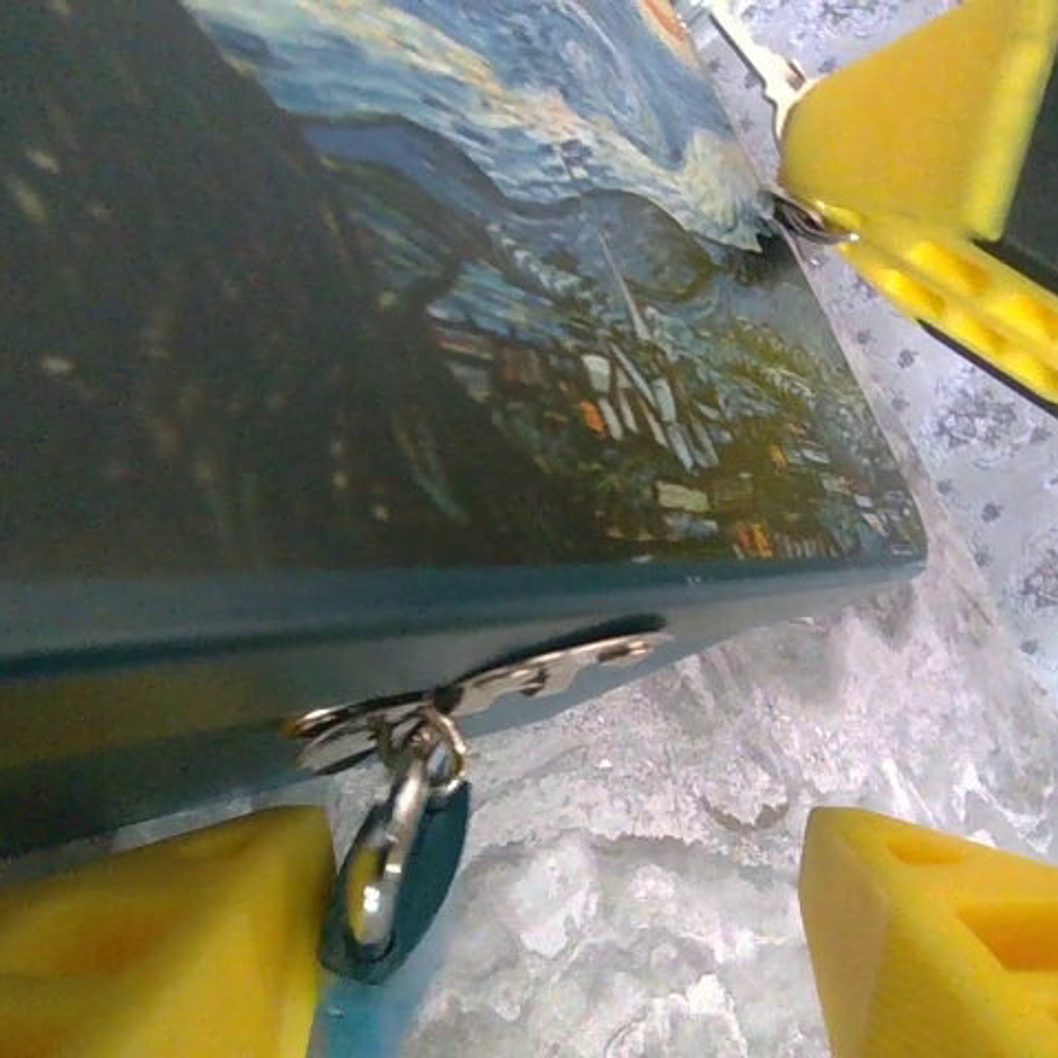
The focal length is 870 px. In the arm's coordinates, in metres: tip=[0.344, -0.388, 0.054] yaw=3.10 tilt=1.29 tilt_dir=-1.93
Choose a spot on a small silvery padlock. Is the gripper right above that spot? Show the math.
Small silvery padlock: at (384, 856)
Where the gripper would land: (342, 928)
Gap right in the picture: about -0.022 m (as if seen from straight overhead; perspective puts the point's pixel right of the landing spot)
Gap up in the picture: about -0.006 m (as if seen from straight overhead; perspective puts the point's pixel above the landing spot)
Picture right, in the arm's axes = (cos(yaw), sin(yaw)) = (cos(3.10), sin(3.10)) = (-0.999, 0.042)
Picture up, in the arm's axes = (-sin(yaw), cos(yaw)) = (-0.042, -0.999)
Move = gap right * picture right + gap up * picture up = -0.022 * (-0.999, 0.042) + (-0.006) * (-0.042, -0.999) = (0.022, 0.005) m
Target = tip + move = (0.344, -0.388) + (0.022, 0.005) = (0.366, -0.383) m
Length of the move = sqrt(0.022^2 + 0.005^2) = 0.023 m
Lined up (within 0.02 m)? 0.023 >= 0.02, so no
